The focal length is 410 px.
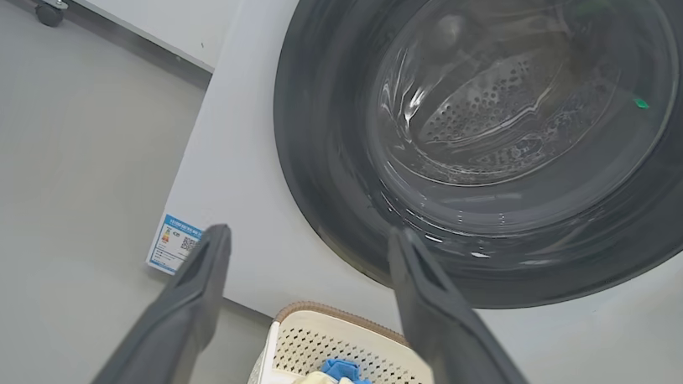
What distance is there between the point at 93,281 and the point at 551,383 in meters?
0.94

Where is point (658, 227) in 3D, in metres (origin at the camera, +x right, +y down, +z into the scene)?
(0.337, 0.038, 0.465)

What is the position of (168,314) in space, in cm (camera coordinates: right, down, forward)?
(-3.3, 2.4, 7.7)

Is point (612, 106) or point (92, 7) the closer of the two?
point (612, 106)

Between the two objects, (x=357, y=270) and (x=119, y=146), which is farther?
(x=119, y=146)

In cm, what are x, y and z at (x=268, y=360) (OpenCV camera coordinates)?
(-8.0, 18.2, 44.7)

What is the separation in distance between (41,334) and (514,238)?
587 millimetres

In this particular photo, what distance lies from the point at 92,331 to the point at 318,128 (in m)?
0.40

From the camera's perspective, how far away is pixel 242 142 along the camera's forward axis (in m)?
0.47

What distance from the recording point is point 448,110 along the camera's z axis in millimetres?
493

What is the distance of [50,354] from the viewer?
1.547ft

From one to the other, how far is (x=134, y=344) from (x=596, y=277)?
545 millimetres

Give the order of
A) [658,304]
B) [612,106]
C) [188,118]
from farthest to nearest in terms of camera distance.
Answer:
1. [658,304]
2. [188,118]
3. [612,106]

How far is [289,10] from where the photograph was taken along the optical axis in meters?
0.39

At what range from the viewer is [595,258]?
0.49 m

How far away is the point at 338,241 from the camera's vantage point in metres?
0.50

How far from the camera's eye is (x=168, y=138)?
2.918 ft

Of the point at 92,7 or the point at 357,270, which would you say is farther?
the point at 92,7

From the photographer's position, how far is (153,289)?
23.47 inches

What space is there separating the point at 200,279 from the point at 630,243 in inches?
20.64

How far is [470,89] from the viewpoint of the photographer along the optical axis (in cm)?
47.8

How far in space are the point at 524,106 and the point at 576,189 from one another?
0.382 ft

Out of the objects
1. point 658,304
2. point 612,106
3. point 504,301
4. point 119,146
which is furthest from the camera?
point 658,304
